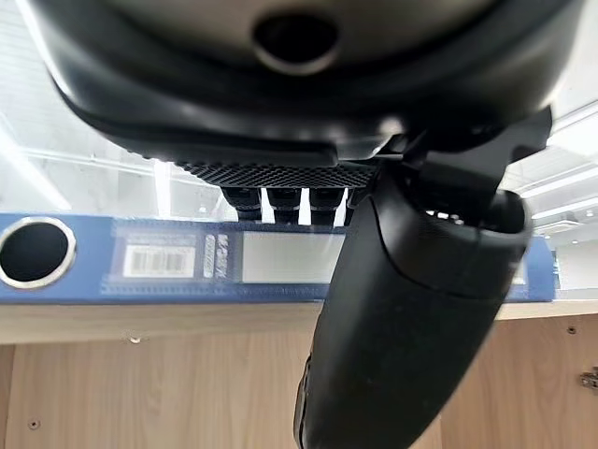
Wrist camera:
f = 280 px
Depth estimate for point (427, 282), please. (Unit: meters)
0.057 m.
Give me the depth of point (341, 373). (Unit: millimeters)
75 mm.
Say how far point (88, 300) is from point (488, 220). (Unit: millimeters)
136 mm.
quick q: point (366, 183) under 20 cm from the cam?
Yes.
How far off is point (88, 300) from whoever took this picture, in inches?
4.3 in.
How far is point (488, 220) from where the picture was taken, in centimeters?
6.1 cm.
